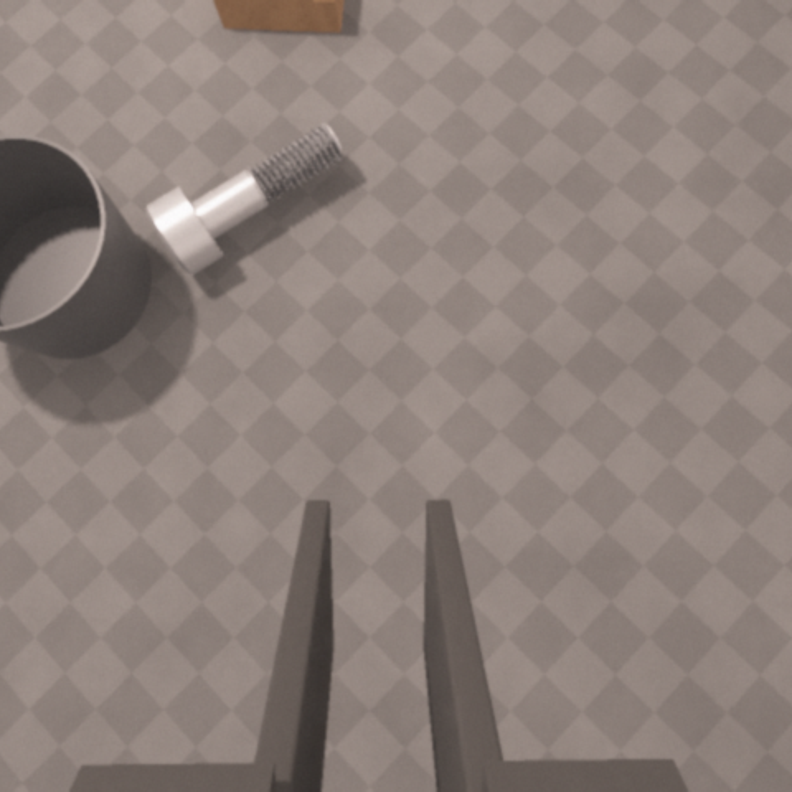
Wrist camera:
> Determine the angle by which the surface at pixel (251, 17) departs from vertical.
0°
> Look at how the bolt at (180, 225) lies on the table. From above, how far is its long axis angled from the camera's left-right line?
33°
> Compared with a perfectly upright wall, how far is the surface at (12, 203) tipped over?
5°
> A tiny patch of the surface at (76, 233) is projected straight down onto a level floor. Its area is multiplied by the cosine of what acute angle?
0°
